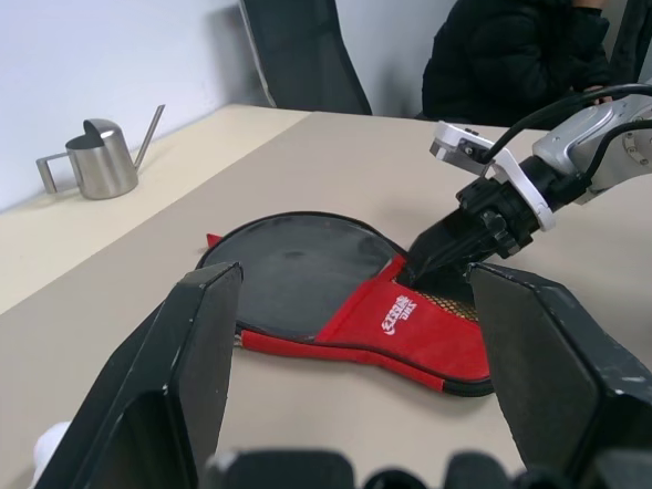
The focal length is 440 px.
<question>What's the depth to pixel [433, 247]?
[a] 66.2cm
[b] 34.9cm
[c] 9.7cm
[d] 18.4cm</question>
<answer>b</answer>
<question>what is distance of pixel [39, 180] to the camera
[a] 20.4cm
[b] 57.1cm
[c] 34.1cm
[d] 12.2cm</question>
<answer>b</answer>
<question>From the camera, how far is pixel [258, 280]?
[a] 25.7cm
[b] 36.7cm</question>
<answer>b</answer>
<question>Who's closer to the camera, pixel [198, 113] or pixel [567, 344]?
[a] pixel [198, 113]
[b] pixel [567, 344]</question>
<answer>b</answer>
